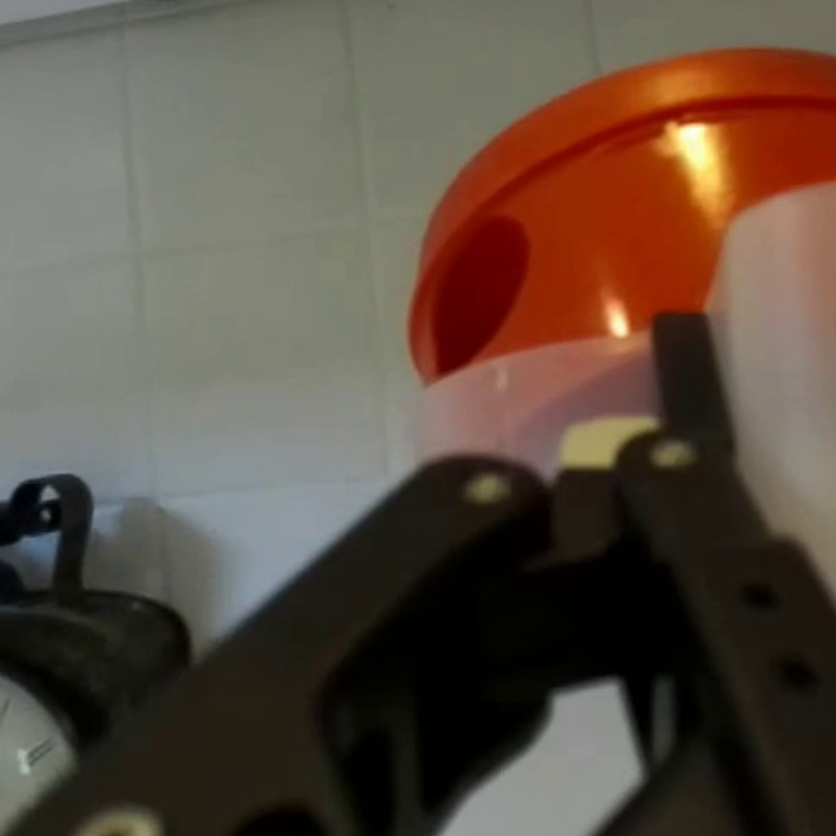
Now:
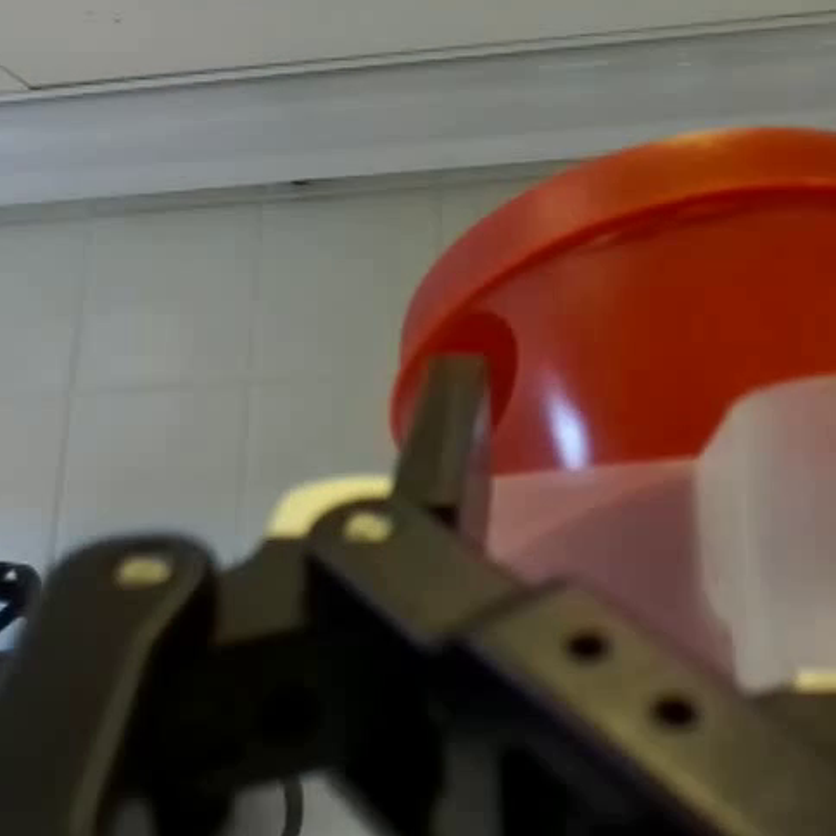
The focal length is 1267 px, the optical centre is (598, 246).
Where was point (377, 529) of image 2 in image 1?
on the gripper
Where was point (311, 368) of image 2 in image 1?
[213, 234]
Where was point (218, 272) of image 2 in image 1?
[83, 121]
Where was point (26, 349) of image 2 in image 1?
out of view
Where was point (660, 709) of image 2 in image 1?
on the gripper
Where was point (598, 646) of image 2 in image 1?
on the gripper
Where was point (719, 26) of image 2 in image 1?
out of view
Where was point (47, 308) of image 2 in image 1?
out of view
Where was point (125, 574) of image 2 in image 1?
on the gripper
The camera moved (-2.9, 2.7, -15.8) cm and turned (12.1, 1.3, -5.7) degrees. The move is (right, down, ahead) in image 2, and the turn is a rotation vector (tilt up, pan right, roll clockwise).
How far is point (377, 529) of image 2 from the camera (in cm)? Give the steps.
In image 1: it moves with the camera, so can't triangulate
Estimated depth: about 11.4 cm
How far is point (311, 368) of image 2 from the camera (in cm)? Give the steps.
In image 1: (213, 234)
Lens distortion: small
With the camera's turn undone = (213, 234) rotated by (-12.1, -1.3, 5.7) degrees = (164, 464)
Shift in x = 164 - 311 = -147 px
Pixels from centre = 164 - 598 = -434 px
Depth = (focal length * move right - pixels from centre * move ahead) / shift = (1267 * (-2.9) - (-434) * (-15.8)) / (-147) = (-3674.3 - 6857.2) / (-147) = -10531.5 / (-147) = 71.6 cm
